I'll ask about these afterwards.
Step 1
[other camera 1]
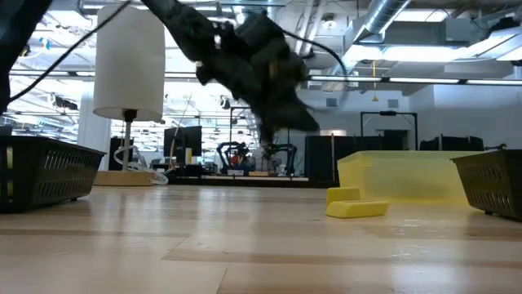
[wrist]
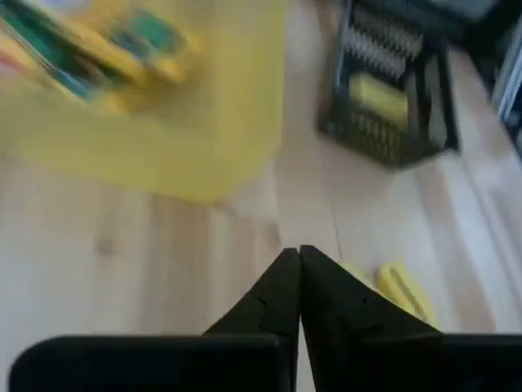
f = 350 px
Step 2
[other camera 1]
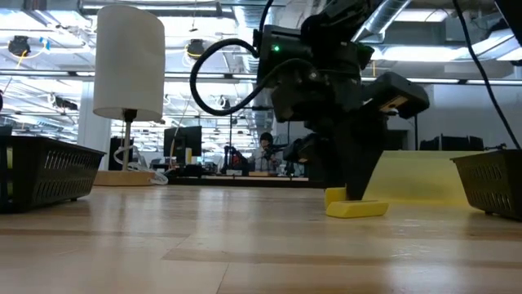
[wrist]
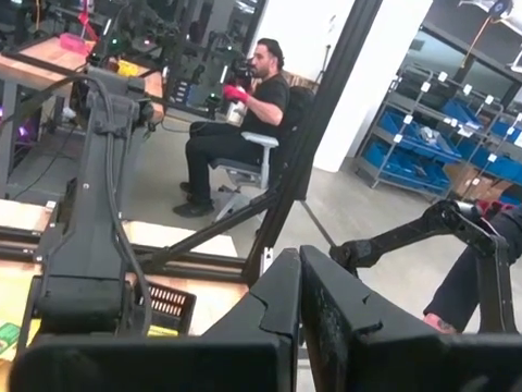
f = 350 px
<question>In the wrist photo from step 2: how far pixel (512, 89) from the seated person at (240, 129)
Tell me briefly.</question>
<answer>About 464.4 cm, straight-line.</answer>
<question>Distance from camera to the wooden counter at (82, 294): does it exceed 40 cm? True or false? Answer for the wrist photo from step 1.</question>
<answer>False</answer>
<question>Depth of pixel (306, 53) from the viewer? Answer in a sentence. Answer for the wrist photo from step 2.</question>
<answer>The depth is 429.6 cm.</answer>
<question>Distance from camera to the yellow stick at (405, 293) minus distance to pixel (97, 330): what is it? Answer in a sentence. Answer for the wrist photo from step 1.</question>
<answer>The yellow stick at (405, 293) sits 6.6 cm further back.</answer>
